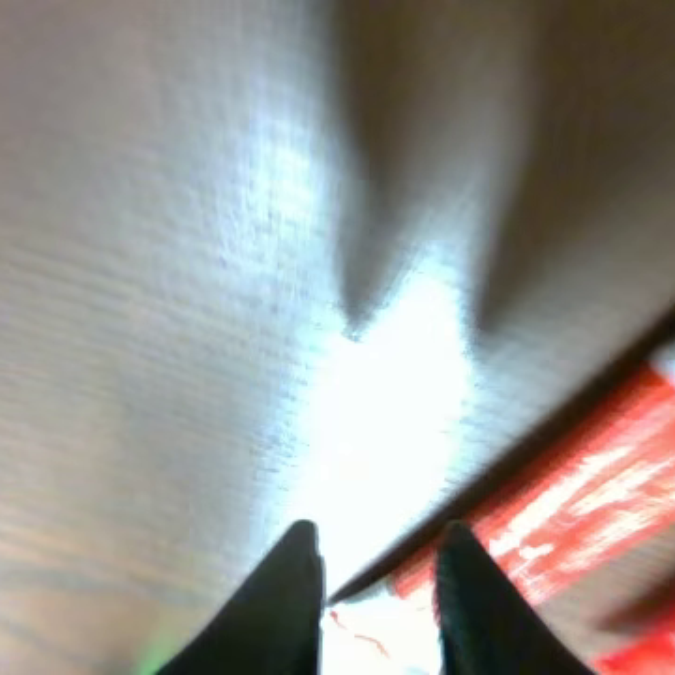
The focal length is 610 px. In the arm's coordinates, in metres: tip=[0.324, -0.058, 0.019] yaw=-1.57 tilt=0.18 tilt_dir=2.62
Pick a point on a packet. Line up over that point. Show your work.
Packet: pixel (670, 432)
Going straight down, the gripper lands at: (383, 419)
Gap right in the picture ≈ 0.052 m
Gap up in the picture ≈ 0.005 m (measured in the arm's xy plane; from this camera angle, the point appears below the landing spot)
Picture right, in the arm's axes = (cos(yaw), sin(yaw)) = (cos(-1.57), sin(-1.57)) = (0.001, -1.000)
Picture up, in the arm's axes = (-sin(yaw), cos(yaw)) = (1.000, 0.001)
Move = gap right × picture right + gap up × picture up = 0.052 × (0.001, -1.000) + 0.005 × (1.000, 0.001) = (0.005, -0.052) m
New position = tip + move = (0.324, -0.058) + (0.005, -0.052) = (0.329, -0.110) m
Distance to move = √(0.005² + (-0.052)²) = 0.052 m
Lined up before moving (within 0.02 m)? 0.052 ≥ 0.02, so no
